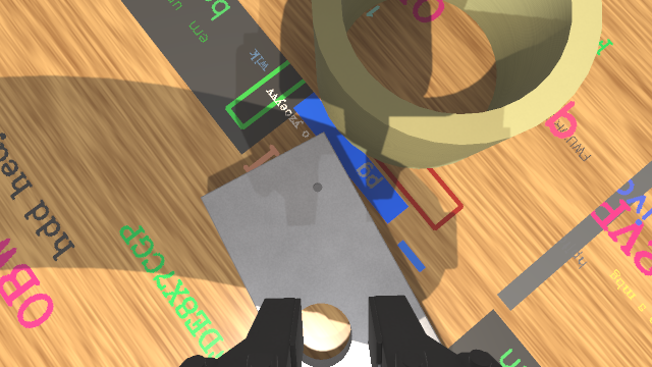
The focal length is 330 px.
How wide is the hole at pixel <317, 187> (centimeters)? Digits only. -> 0.4
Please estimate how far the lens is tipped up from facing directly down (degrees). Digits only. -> 7
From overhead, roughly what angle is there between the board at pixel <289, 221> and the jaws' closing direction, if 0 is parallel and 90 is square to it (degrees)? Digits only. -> 63
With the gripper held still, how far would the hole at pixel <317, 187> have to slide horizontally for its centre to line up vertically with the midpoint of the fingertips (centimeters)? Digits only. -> 4.6
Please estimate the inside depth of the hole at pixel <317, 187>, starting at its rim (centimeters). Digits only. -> 0.4
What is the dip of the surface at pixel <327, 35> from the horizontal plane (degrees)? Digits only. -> 0
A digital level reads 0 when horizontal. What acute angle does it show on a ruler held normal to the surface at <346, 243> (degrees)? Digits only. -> 90
